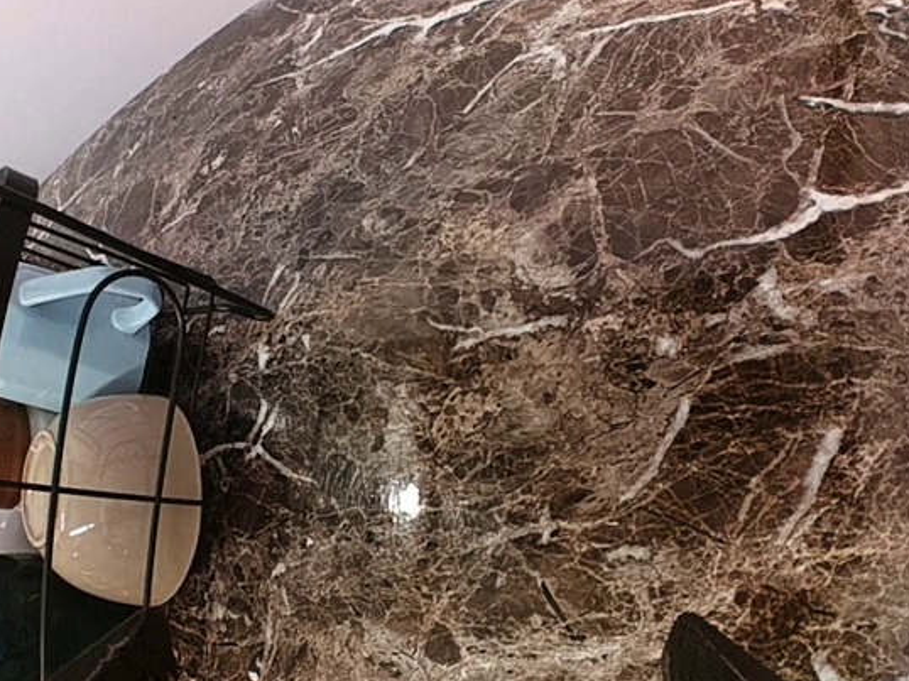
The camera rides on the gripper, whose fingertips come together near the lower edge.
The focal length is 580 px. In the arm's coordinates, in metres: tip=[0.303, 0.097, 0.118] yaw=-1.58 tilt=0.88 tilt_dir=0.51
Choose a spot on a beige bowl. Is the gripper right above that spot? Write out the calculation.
Beige bowl: pixel (115, 431)
Spot straight below the gripper: (585, 588)
Error right in the picture: about -0.202 m
Error up in the picture: about 0.063 m
Picture right, in the arm's axes = (cos(yaw), sin(yaw)) = (cos(-1.58), sin(-1.58)) = (-0.009, -1.000)
Picture up, in the arm's axes = (-sin(yaw), cos(yaw)) = (1.000, -0.009)
Move = error right * picture right + error up * picture up = -0.202 * (-0.009, -1.000) + 0.063 * (1.000, -0.009) = (0.065, 0.201) m
Target = tip + move = (0.303, 0.097) + (0.065, 0.201) = (0.368, 0.298) m
Distance to move = sqrt(0.065^2 + 0.201^2) = 0.211 m
Lined up (within 0.02 m)? 0.211 >= 0.02, so no
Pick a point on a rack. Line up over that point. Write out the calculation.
Rack: pixel (2, 228)
Spot straight below the gripper: (585, 588)
Error right in the picture: about -0.144 m
Error up in the picture: about 0.115 m
Picture right, in the arm's axes = (cos(yaw), sin(yaw)) = (cos(-1.58), sin(-1.58)) = (-0.009, -1.000)
Picture up, in the arm's axes = (-sin(yaw), cos(yaw)) = (1.000, -0.009)
Move = error right * picture right + error up * picture up = -0.144 * (-0.009, -1.000) + 0.115 * (1.000, -0.009) = (0.116, 0.143) m
Target = tip + move = (0.303, 0.097) + (0.116, 0.143) = (0.419, 0.240) m
Distance to move = sqrt(0.116^2 + 0.143^2) = 0.184 m
Lined up to begin with (within 0.02 m)? 0.184 >= 0.02, so no
